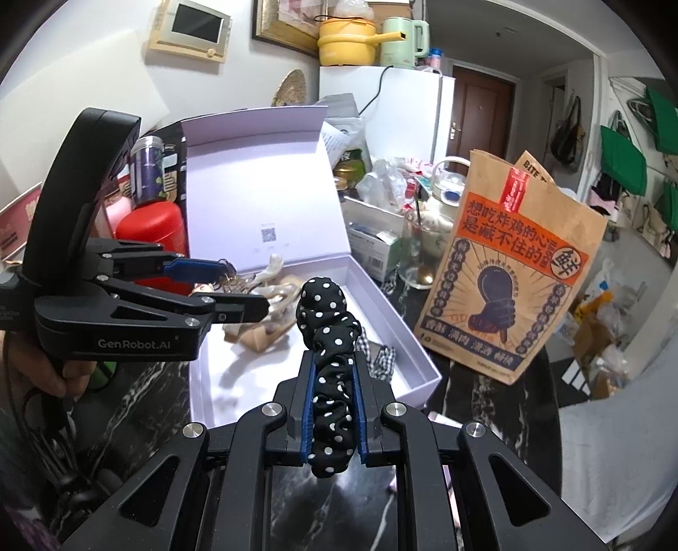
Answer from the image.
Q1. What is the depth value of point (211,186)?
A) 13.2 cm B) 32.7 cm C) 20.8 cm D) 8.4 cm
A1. B

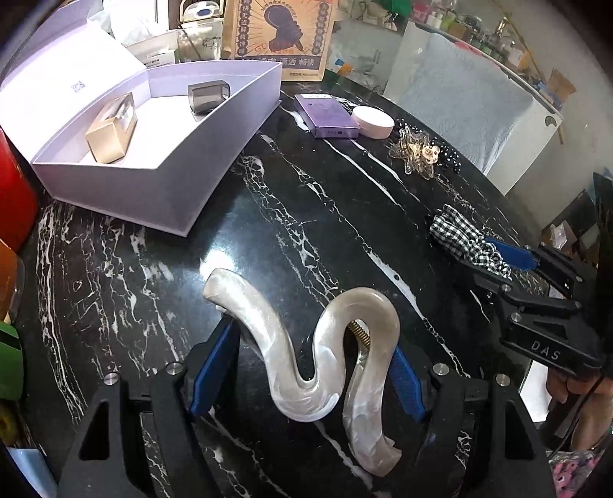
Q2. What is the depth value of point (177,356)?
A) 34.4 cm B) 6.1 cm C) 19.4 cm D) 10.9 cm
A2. D

